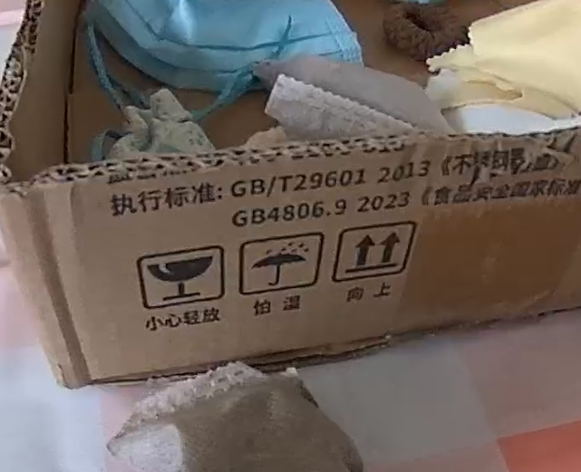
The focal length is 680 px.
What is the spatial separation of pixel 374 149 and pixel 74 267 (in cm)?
7.2

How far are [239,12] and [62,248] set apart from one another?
0.476 ft

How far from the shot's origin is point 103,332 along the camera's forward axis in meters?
0.167

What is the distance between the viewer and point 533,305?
0.207 meters

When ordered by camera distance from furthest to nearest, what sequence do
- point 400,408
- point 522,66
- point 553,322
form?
point 522,66, point 553,322, point 400,408

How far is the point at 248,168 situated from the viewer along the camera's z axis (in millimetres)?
142

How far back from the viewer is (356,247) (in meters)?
0.169

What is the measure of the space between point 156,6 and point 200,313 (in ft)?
0.520

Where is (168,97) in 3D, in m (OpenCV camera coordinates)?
(-0.041, -0.048, 0.225)

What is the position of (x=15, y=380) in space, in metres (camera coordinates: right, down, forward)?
(-0.082, 0.041, 0.186)

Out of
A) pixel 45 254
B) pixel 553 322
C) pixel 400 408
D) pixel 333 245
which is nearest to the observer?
pixel 45 254

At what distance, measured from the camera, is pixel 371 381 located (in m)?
0.196

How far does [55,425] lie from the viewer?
6.98 inches

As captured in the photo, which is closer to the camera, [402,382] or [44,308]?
[44,308]

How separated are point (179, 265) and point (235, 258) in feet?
0.044

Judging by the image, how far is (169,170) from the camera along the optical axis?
137 mm

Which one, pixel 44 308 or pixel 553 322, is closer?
pixel 44 308

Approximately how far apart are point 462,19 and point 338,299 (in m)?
0.243

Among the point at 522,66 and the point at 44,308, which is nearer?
the point at 44,308

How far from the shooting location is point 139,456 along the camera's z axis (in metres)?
0.161

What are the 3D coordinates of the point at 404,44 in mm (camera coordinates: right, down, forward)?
(54, -92, 310)

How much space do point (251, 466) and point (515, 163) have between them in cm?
9.6

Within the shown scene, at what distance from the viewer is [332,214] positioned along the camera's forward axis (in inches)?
6.22
